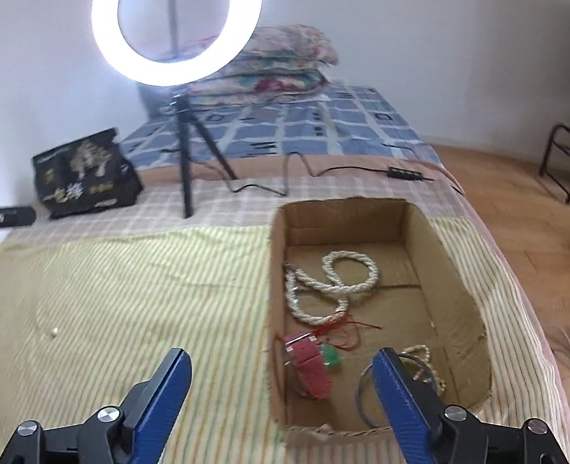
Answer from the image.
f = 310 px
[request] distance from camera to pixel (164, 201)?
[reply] Maybe 52.8 cm.
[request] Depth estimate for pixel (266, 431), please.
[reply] 21.1 cm, roughly.
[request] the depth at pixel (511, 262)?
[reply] Roughly 81.2 cm from the viewpoint.
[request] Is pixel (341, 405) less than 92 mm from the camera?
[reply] No
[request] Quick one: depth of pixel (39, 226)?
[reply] Estimated at 51.4 cm.
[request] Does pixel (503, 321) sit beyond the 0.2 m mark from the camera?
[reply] Yes
